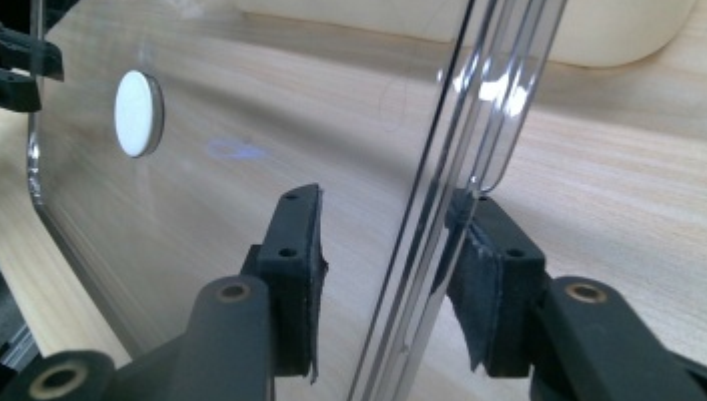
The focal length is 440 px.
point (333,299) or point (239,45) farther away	point (239,45)
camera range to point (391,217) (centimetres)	17.9
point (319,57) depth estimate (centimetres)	25.4
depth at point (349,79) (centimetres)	23.3
